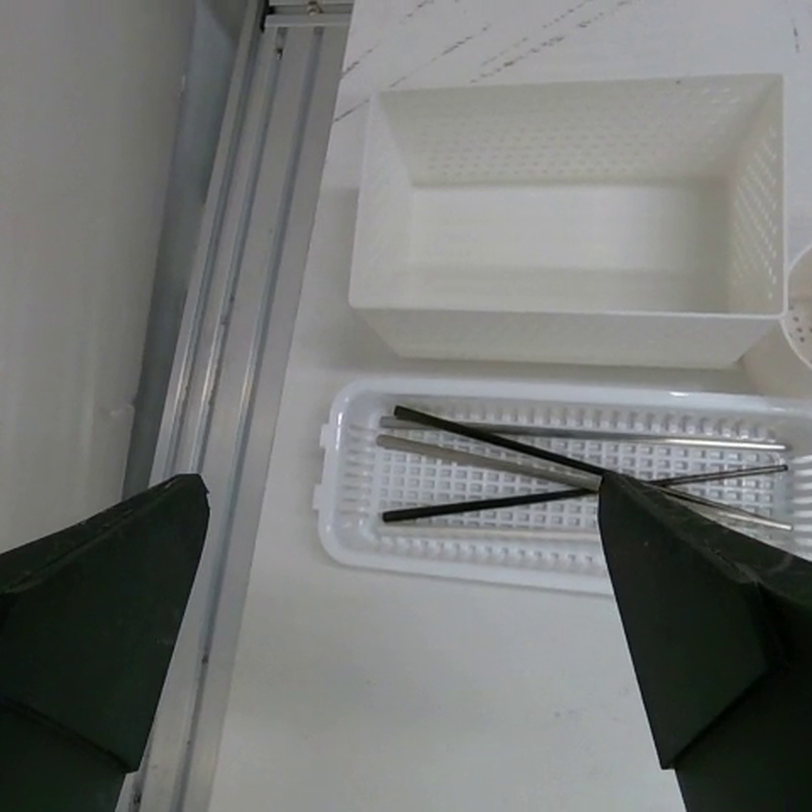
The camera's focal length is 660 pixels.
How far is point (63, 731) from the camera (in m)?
0.091
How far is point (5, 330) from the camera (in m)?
0.381
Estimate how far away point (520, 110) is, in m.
0.343
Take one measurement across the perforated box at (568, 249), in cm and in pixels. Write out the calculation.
Real span: about 14.0 cm
Endpoints: (568, 83), (568, 361)
Apparent span = 361 - 83 = 278 px
